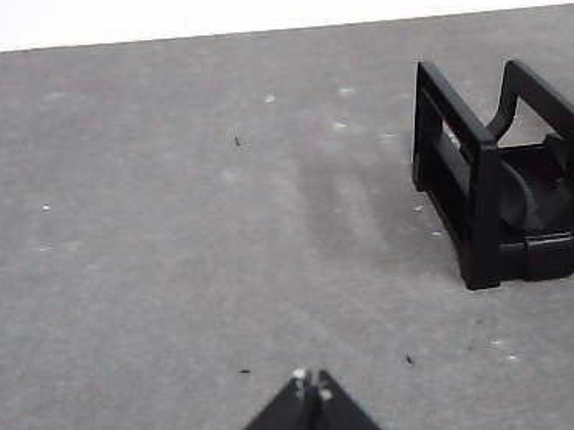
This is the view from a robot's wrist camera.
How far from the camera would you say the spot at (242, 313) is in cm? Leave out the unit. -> 34.5
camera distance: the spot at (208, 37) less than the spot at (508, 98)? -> no
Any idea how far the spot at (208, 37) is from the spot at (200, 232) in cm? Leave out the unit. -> 40.0
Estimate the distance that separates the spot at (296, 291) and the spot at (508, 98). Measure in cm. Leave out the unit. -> 17.6
